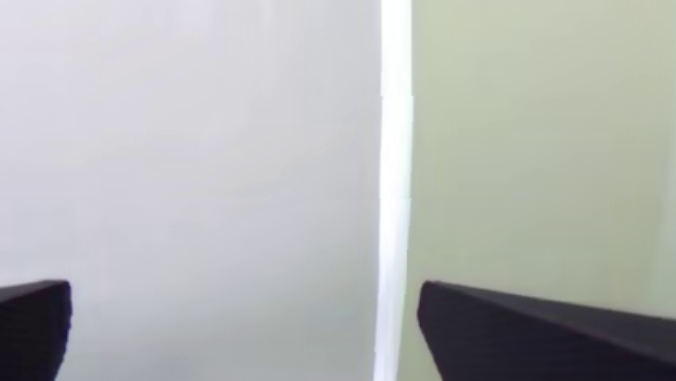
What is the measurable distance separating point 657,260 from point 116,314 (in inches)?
49.18

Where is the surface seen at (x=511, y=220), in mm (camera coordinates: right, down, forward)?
(235, 41, 716)

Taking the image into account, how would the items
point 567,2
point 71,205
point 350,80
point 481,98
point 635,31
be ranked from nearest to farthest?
1. point 71,205
2. point 350,80
3. point 481,98
4. point 567,2
5. point 635,31

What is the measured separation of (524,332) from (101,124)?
1.258ft

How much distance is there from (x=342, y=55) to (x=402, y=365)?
37.2 cm

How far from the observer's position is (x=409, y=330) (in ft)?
2.079

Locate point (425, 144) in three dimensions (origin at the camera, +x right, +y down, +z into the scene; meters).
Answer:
(0.093, -0.048, 0.581)

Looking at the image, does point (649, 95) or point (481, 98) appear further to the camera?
point (649, 95)

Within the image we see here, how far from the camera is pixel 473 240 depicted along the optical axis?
669 millimetres

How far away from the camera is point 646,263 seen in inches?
45.43

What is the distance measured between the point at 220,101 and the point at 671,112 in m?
1.068

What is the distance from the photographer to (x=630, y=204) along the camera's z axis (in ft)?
3.285

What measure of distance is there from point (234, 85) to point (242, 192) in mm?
95

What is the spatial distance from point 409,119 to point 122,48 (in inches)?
11.82

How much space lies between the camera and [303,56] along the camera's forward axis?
491 millimetres

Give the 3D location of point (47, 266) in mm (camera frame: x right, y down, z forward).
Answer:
(-224, 63, 384)

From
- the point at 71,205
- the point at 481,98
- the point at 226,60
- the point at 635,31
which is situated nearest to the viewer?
the point at 71,205

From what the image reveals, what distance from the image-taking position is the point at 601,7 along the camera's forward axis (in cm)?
78.6

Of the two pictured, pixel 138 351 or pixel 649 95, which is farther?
pixel 649 95

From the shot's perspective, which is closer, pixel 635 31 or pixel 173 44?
pixel 173 44

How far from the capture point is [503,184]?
686 millimetres

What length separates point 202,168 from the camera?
17.77 inches

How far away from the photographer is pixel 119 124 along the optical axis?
15.74 inches
